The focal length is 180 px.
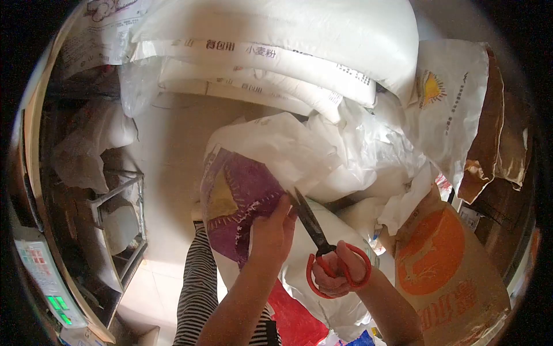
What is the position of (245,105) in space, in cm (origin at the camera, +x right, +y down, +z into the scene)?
(-13.7, -37.5, 73.8)

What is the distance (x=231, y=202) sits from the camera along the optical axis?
0.374m

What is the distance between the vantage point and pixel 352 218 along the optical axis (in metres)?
0.764

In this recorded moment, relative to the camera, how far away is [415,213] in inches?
18.46

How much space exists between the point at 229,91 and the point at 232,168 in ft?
1.136

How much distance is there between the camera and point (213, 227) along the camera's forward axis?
37.8cm

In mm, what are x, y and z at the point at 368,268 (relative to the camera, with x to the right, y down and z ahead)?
(151, 131, 241)

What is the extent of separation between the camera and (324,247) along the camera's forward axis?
258mm

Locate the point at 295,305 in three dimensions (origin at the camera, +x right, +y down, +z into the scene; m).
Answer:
(0.078, 0.485, 0.616)

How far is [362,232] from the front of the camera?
68.6cm

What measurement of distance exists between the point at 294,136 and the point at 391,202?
18.58 inches

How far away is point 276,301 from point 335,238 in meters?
0.462

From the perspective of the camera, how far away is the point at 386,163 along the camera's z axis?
549mm

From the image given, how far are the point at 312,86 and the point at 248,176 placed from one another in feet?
1.184

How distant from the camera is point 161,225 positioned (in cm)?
88.2

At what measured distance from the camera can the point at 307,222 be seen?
26.3cm

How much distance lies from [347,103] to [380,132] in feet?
0.503
